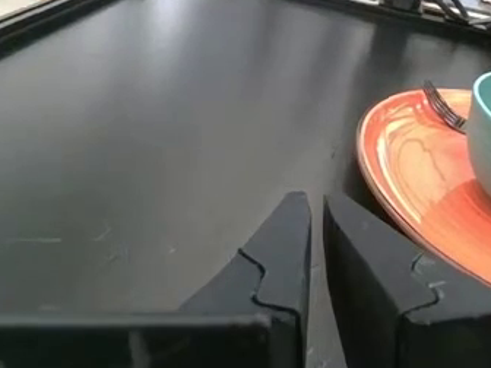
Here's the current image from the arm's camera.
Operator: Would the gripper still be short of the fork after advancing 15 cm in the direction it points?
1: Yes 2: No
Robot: 1
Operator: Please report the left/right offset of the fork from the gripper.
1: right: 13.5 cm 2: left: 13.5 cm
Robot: 1
